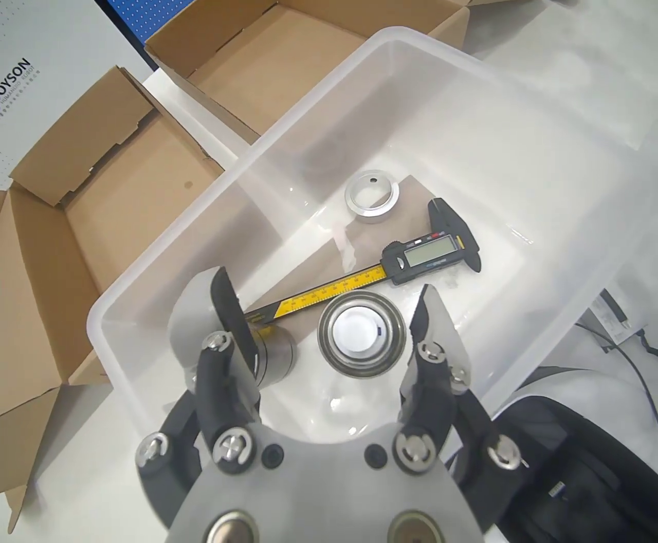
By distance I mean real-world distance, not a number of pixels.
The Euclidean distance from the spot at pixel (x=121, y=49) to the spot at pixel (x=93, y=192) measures 210.0cm.
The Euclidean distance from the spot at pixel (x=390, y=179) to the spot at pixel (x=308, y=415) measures 21.9cm.
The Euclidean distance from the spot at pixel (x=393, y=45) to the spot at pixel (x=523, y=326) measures 22.8cm.
